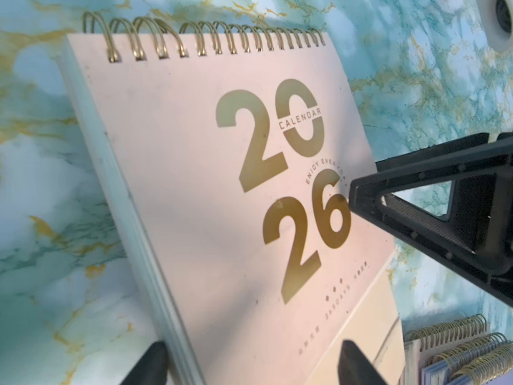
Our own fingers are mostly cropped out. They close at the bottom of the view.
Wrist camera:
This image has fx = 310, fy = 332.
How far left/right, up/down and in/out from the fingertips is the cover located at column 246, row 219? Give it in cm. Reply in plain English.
From the current fingertip position, the cover located at column 246, row 219 is reached by moving 0.0 centimetres to the left, 2.1 centimetres up and 4.0 centimetres forward.

